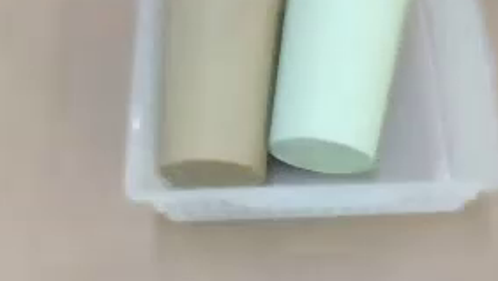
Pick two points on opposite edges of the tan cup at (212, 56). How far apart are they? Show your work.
Actual size ≈ 6.7 cm
Endpoints: (164, 55), (275, 59)
Size in the image = √((275 − 164)² + (59 − 55)²) = 111 px
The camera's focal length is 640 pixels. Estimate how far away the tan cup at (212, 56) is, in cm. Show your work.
Distance = focal length × actual size ÷ size in the image = 640 × 6.7 ÷ 111 = 38.6 cm
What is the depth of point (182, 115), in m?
0.360
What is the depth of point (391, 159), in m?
0.422
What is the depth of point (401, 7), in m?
0.381
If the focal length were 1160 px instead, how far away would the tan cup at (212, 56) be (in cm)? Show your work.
Distance = focal length × actual size ÷ size in the image = 1160 × 6.7 ÷ 111 = 70.0 cm
